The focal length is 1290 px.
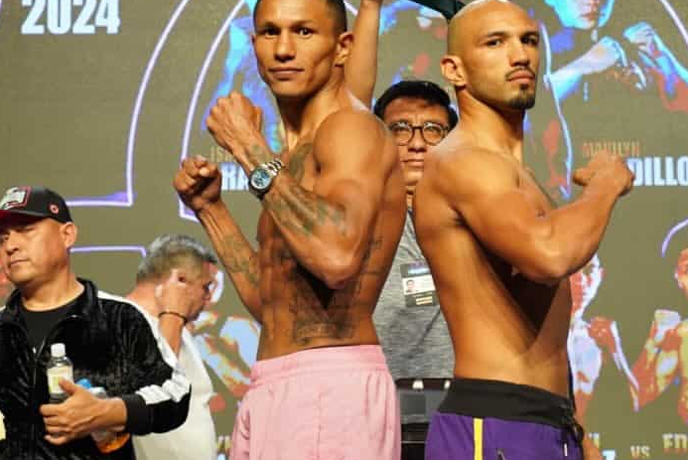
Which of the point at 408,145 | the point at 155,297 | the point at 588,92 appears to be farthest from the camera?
the point at 588,92

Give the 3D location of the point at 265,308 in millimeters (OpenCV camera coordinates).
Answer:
(-164, 164, 2710)

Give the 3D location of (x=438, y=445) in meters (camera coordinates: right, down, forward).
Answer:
(0.19, 0.43, 2.59)

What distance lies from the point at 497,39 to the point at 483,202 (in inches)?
15.7

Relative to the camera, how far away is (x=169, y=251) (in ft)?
14.8

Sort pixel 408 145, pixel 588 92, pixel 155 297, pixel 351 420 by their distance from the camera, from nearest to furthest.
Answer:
pixel 351 420 < pixel 408 145 < pixel 155 297 < pixel 588 92

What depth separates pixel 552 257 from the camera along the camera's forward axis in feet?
7.98

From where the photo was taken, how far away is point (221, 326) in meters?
5.31

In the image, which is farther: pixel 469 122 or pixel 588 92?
pixel 588 92

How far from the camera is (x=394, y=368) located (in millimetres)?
3481

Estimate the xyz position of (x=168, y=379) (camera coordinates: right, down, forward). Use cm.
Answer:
(-47, 40, 345)

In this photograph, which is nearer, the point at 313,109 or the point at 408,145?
the point at 313,109

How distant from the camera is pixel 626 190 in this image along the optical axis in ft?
8.52

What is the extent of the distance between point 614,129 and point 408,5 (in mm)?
997

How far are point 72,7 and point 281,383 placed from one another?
3.32 metres

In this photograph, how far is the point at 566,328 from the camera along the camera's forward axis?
266 cm

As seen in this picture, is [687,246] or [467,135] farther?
[687,246]

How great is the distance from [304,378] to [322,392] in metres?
0.05

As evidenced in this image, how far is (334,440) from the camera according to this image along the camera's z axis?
2506 mm

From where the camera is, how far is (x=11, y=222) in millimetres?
3482

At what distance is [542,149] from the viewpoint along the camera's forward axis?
5.25 meters

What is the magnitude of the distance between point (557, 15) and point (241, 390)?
2012 mm

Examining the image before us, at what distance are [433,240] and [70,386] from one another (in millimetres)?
1069
